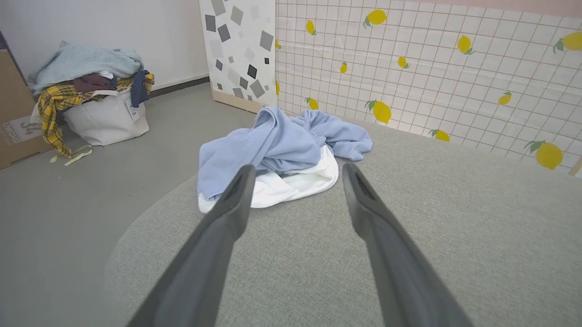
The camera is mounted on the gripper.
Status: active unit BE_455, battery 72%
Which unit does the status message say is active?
BE_455
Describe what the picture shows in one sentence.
Two dark gripper fingers point towards crumpled light blue and white fabric on a grey surface, with a lemon-patterned grid backdrop behind it and a full bag of clothes off to the left.
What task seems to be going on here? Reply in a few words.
Handling or sorting laundry
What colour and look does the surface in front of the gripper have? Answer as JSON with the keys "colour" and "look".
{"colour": "grey", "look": "speckled"}
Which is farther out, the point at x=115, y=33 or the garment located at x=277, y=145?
point at x=115, y=33
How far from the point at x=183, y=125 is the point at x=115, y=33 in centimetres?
70.2
